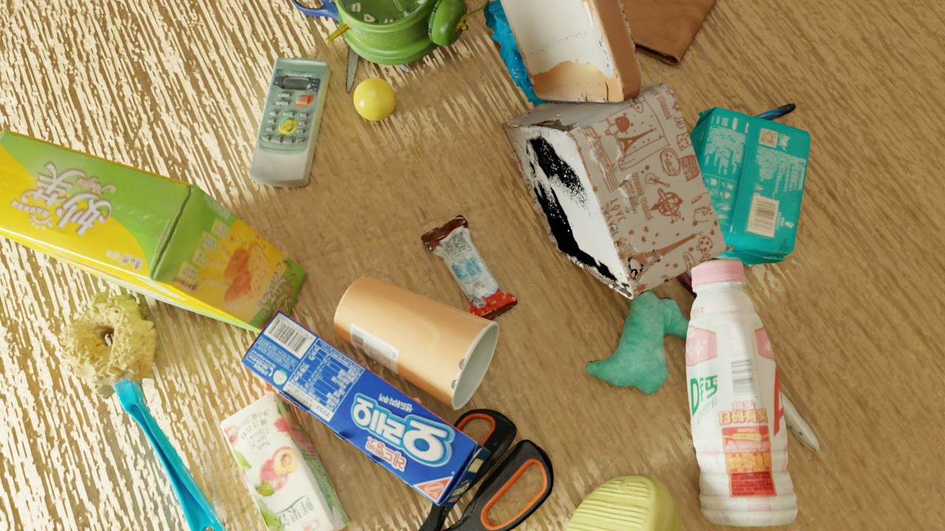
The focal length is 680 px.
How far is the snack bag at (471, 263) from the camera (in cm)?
59.7
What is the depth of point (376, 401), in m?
0.52
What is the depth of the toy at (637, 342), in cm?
56.4
